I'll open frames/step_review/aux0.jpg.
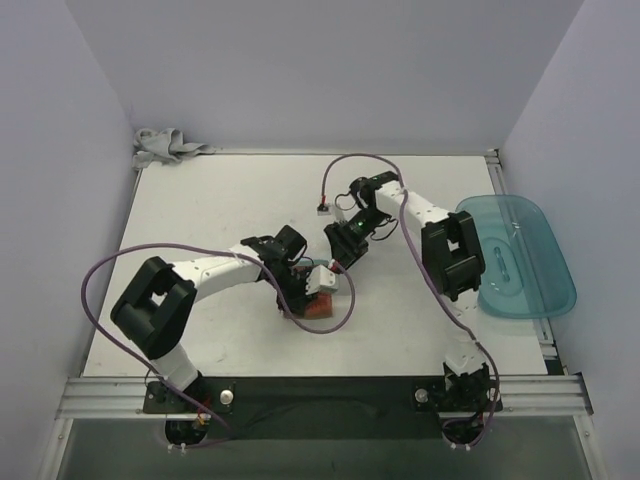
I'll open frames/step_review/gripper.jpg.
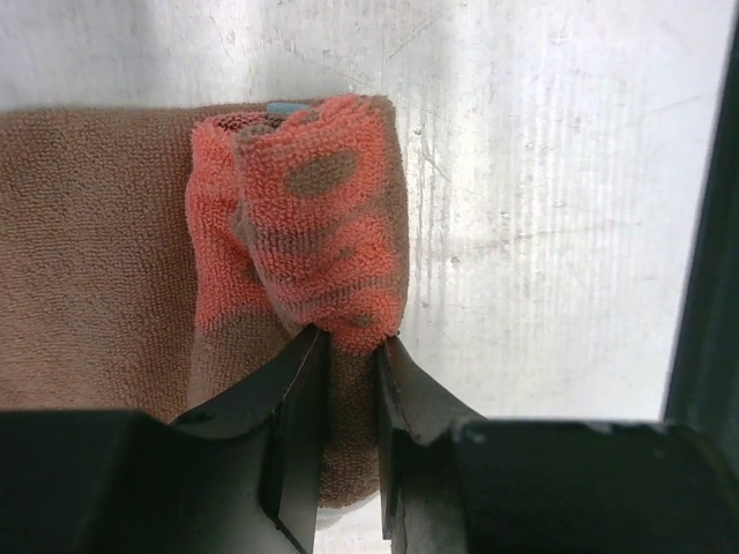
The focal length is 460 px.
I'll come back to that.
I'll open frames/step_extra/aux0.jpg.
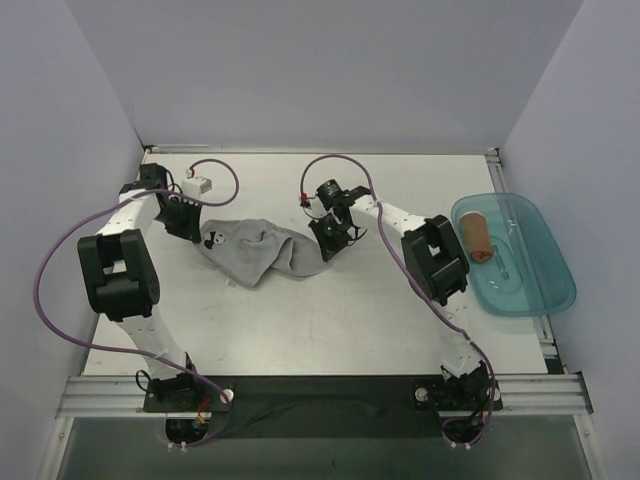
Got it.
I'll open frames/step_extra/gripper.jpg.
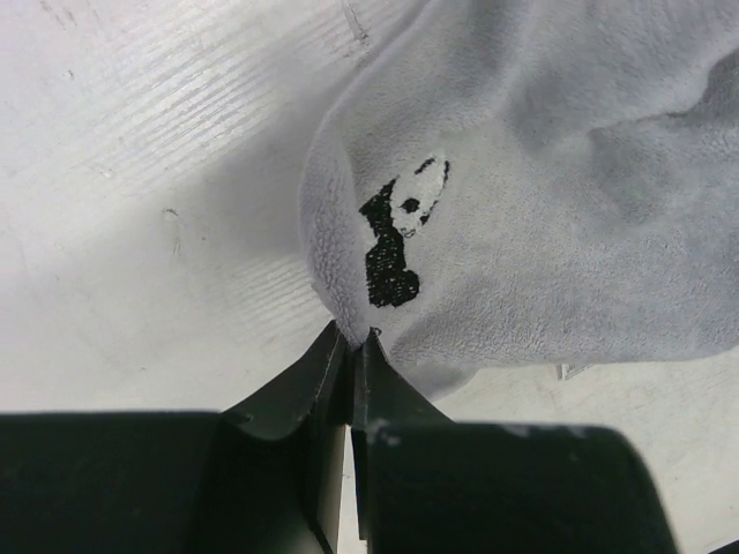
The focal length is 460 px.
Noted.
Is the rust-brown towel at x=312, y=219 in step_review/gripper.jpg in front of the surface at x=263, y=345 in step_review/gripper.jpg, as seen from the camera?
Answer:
Yes
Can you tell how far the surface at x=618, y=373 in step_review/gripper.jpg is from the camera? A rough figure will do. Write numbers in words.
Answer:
Twenty centimetres
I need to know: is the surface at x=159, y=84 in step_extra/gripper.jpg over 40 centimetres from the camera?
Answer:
No
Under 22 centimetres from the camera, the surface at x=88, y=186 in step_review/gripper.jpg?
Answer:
Yes
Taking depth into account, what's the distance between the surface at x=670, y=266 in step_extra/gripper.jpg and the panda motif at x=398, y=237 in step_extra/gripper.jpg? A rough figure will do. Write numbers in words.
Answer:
Thirteen centimetres
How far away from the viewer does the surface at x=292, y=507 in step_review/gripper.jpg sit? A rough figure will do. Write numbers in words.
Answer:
Eight centimetres
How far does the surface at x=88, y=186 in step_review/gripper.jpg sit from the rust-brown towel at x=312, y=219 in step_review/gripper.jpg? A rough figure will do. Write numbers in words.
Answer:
Eight centimetres
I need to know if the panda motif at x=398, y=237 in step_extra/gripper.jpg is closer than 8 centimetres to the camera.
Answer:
No
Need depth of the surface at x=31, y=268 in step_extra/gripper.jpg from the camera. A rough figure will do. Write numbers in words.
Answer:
Seventeen centimetres
